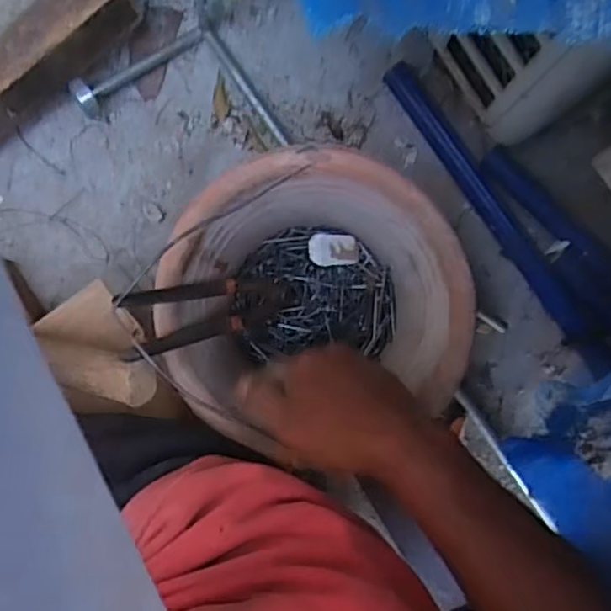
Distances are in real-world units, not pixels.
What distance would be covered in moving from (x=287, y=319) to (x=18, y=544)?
0.530m

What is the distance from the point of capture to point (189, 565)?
1.226ft

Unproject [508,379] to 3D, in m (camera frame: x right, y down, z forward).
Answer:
(0.216, 0.078, 0.682)

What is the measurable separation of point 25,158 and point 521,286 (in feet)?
1.773

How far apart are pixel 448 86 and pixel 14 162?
1.532ft

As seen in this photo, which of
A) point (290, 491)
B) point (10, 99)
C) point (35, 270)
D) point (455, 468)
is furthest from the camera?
point (35, 270)

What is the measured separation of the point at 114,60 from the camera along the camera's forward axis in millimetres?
674

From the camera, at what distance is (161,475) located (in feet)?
1.396

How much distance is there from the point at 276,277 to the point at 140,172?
0.193 m

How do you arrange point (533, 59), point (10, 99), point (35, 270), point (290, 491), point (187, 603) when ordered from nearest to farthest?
point (187, 603), point (290, 491), point (533, 59), point (10, 99), point (35, 270)

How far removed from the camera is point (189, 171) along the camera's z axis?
68.6 centimetres

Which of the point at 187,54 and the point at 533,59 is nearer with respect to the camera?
the point at 533,59

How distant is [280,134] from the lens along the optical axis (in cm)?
68.4

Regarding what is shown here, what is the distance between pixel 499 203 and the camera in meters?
0.667

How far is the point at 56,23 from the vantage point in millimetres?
577

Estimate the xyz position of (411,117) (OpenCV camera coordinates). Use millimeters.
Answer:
(114, -202, 691)

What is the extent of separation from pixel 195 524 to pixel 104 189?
1.367 feet

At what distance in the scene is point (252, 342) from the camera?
632mm

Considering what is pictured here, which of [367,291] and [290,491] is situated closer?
[290,491]

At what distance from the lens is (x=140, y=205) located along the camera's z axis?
2.232 feet

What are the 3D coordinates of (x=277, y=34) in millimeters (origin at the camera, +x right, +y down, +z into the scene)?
(-30, -293, 694)

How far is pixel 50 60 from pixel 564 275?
1.793 ft

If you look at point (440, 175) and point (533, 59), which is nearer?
point (533, 59)
